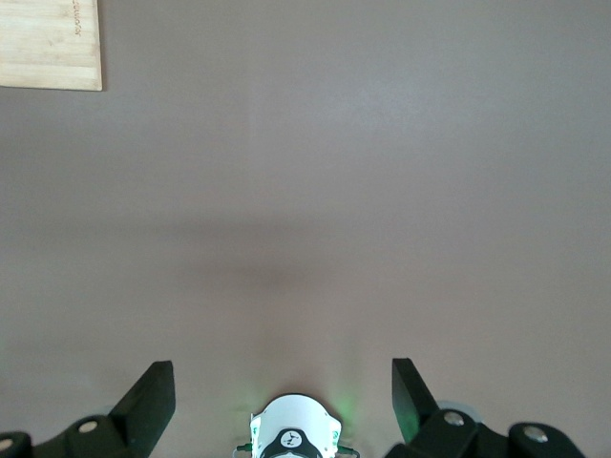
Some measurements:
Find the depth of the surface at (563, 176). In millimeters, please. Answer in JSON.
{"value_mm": 650}
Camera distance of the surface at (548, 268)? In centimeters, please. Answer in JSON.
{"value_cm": 68.6}
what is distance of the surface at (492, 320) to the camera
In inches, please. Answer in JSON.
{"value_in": 28.1}
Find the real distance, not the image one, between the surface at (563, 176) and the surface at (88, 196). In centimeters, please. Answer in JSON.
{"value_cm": 87.0}
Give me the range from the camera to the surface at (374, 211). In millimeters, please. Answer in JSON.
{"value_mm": 677}
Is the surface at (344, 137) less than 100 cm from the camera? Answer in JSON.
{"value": true}
